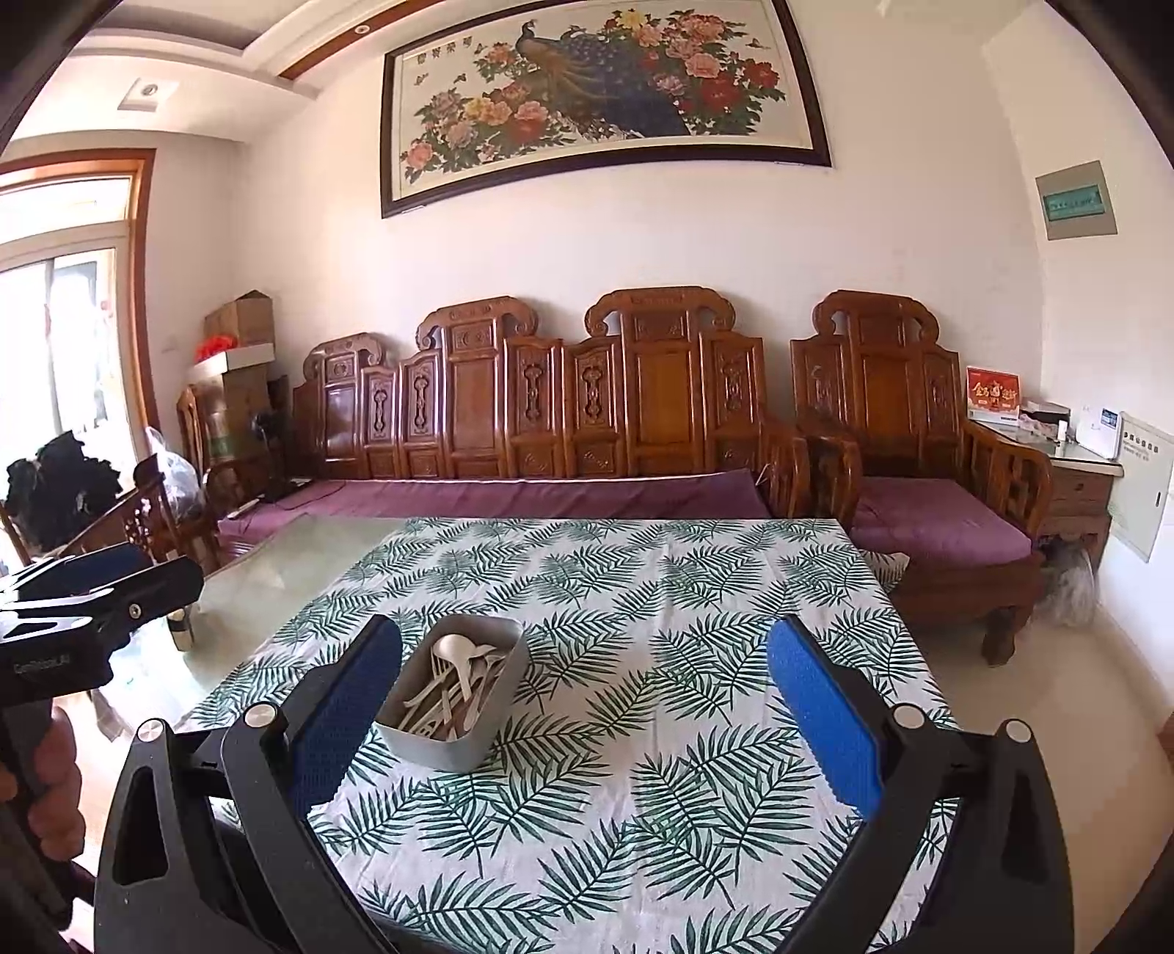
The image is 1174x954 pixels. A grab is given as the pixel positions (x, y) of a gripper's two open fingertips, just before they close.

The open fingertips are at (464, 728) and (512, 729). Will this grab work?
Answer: Yes

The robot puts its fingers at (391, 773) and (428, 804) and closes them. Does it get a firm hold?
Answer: No

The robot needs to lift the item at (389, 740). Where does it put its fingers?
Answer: [[474, 711], [511, 734]]

